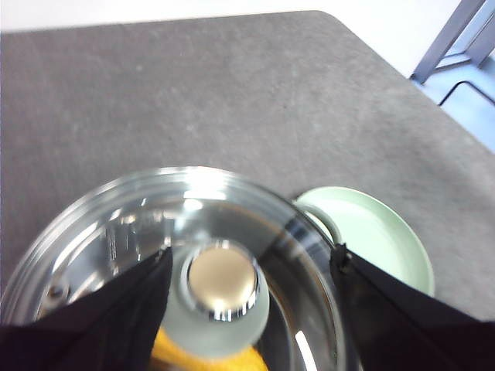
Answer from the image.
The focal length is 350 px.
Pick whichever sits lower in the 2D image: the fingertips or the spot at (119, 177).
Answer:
The fingertips are lower in the 2D image.
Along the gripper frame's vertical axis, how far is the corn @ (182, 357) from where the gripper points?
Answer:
Move 88 millimeters down.
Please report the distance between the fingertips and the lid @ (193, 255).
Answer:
It's 83 millimeters.
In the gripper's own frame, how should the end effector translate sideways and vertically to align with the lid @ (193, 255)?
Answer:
The gripper should go 35 millimeters left and 39 millimeters down.
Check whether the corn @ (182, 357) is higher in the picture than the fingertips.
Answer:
No.
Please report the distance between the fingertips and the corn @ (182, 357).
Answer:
It's 104 millimeters.
